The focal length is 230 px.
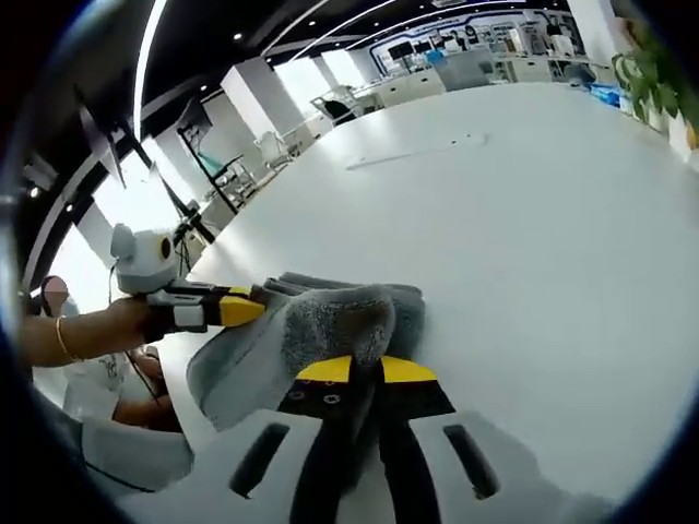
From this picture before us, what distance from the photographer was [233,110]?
141.28 inches

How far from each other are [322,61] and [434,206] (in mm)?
6710

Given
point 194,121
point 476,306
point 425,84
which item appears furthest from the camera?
point 425,84

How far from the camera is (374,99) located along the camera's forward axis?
2557 millimetres

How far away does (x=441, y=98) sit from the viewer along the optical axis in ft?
2.153

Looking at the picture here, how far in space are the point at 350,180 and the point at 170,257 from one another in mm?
335

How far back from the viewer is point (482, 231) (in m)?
0.196

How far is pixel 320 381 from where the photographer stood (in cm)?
8.1

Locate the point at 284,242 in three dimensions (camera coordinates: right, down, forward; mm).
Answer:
(-127, -19, 369)

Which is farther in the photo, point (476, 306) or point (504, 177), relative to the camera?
point (504, 177)

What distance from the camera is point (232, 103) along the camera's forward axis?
3547mm

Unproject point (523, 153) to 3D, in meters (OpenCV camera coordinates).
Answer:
(0.235, -0.145, 0.247)

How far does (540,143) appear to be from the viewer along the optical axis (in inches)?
9.62

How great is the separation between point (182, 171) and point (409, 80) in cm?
386.5

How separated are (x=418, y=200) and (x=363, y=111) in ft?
8.804

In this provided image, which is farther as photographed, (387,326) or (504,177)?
(504,177)

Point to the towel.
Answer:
[317,328]

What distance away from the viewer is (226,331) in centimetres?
20.1
